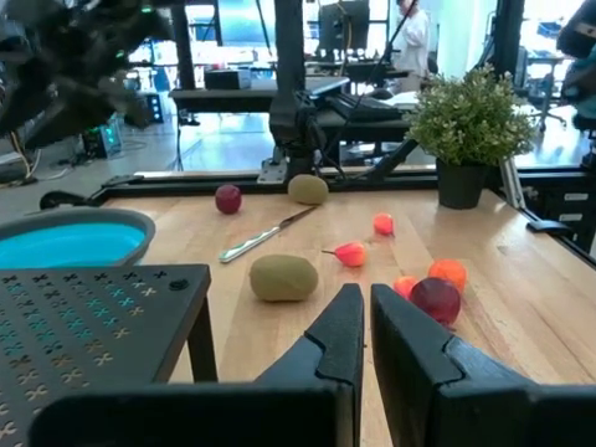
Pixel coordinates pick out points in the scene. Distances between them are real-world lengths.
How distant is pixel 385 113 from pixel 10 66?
86.6 centimetres

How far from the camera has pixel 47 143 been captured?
41.7 cm

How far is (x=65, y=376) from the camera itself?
0.150 metres

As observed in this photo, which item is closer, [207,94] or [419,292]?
[419,292]

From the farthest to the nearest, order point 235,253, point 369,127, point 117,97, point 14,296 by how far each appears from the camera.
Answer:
point 369,127 → point 235,253 → point 117,97 → point 14,296

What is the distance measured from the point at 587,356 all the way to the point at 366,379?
0.190 m

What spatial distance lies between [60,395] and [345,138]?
1.038 m

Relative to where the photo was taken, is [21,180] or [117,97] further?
[21,180]

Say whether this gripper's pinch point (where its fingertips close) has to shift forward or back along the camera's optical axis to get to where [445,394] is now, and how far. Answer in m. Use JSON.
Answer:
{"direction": "back", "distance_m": 0.054}

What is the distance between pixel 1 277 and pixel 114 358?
11.0cm

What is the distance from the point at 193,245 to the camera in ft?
1.853

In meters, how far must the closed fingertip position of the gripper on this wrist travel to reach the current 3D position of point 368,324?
0.273

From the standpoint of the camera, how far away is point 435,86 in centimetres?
59.5

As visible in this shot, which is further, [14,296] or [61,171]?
[61,171]

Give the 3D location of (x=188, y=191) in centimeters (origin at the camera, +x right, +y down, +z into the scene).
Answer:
(-20.3, -5.9, 76.7)

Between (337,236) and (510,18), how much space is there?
0.457 meters

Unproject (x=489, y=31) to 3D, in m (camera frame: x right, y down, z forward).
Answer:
(0.330, -0.330, 0.669)

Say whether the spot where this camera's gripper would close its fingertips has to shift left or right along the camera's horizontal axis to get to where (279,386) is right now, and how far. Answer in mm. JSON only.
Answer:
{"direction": "left", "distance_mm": 19}

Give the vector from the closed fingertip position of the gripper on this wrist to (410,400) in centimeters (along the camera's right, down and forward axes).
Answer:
(0.2, 1.1, -3.9)

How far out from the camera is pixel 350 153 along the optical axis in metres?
1.126

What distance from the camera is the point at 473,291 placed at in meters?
0.421

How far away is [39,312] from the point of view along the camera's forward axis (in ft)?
0.619

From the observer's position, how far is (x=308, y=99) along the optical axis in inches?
28.36

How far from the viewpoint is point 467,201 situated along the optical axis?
63.9cm

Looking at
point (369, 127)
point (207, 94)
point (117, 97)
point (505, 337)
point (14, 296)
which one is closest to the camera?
point (14, 296)

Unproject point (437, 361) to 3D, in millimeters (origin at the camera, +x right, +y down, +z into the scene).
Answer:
(22, 22, 63)

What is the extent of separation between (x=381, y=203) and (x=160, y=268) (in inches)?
20.48
